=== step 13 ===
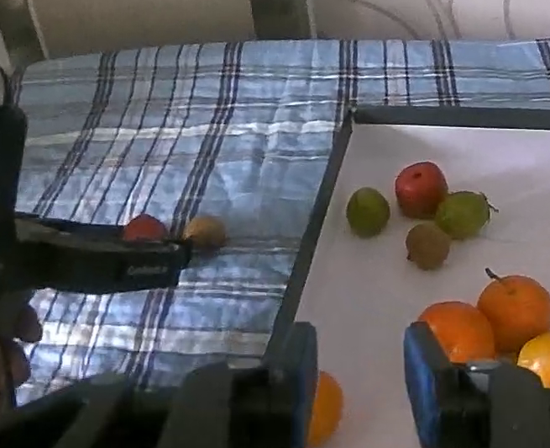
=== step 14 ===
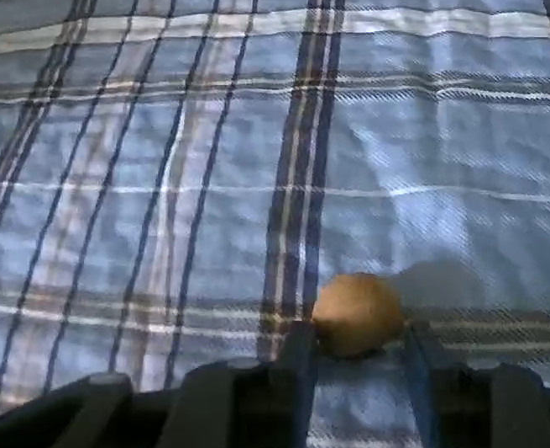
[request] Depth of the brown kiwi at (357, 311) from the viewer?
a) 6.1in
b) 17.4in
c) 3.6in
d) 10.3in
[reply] a) 6.1in
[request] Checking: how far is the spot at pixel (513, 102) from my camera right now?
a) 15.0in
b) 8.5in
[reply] b) 8.5in
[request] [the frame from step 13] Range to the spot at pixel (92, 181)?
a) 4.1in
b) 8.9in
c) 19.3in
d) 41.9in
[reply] c) 19.3in
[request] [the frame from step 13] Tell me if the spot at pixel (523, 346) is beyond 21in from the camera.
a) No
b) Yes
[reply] a) No
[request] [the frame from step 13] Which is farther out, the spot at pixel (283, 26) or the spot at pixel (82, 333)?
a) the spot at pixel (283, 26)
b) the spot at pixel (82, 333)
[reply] a) the spot at pixel (283, 26)
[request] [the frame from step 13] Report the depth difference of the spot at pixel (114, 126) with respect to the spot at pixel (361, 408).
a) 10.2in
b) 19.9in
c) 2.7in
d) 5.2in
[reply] a) 10.2in
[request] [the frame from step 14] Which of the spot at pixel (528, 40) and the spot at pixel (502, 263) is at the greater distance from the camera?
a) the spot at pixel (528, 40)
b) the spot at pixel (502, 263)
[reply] a) the spot at pixel (528, 40)
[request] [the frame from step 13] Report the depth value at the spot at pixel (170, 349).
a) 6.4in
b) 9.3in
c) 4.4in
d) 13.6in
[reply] d) 13.6in
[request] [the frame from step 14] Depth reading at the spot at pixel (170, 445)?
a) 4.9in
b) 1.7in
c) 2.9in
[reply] c) 2.9in
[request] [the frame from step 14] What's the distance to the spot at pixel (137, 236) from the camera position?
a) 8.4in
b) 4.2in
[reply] a) 8.4in
